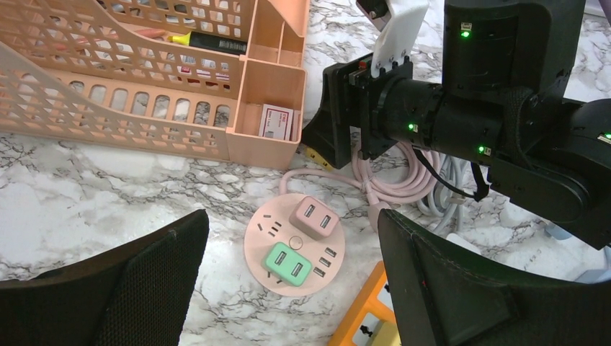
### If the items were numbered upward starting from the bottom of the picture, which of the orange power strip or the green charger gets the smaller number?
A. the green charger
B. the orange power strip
B. the orange power strip

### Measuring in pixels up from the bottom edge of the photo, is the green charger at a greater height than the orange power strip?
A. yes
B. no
A. yes

